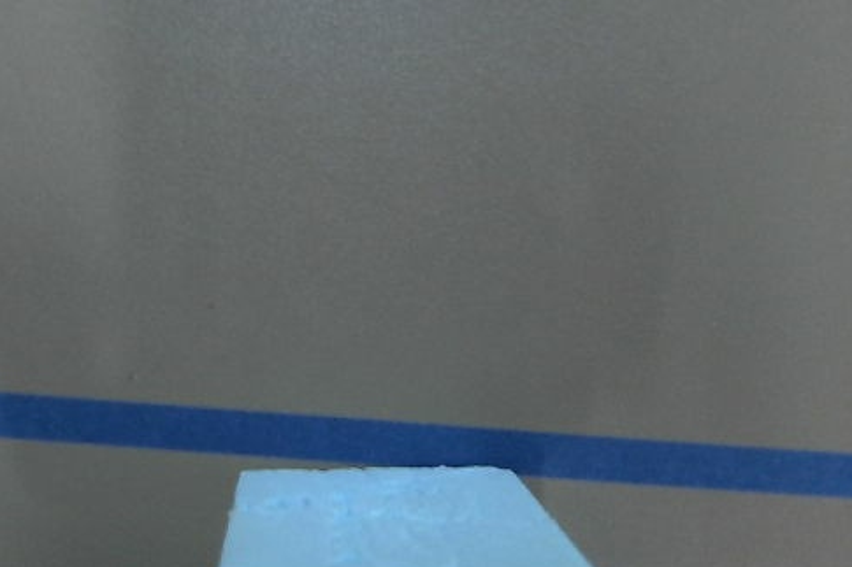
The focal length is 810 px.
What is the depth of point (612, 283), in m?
0.178
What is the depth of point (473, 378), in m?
0.178
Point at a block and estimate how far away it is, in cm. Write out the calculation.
Pixel: (359, 557)
Endpoints: (222, 556), (582, 556)
Span in the image = 582 − 222 = 360 px
True span ≈ 5.9 cm
Distance = focal length × true span ÷ span in the image = 810 × 5.9 ÷ 360 = 13.3 cm
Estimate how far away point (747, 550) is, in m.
0.181
